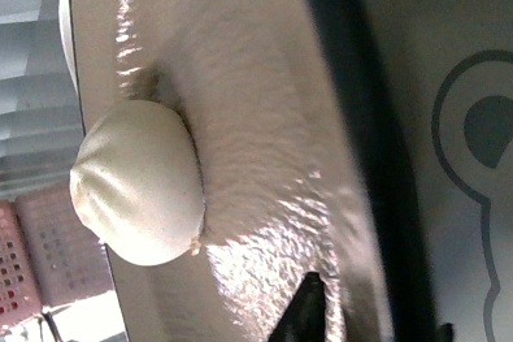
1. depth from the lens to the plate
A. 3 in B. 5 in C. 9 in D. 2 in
B. 5 in
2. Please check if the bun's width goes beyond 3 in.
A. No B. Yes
A. No
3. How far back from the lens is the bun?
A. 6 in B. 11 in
A. 6 in
